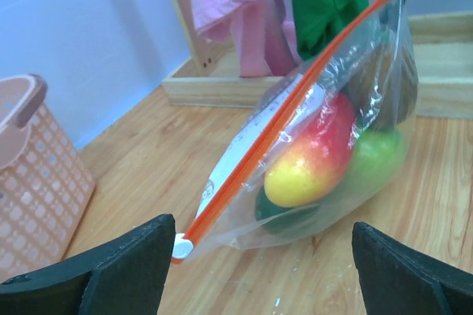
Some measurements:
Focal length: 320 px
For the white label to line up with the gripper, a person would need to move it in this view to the left.
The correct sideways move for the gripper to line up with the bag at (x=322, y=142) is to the right.
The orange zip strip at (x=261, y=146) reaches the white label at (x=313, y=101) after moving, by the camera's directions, 3 cm right, 3 cm up and 0 cm forward.
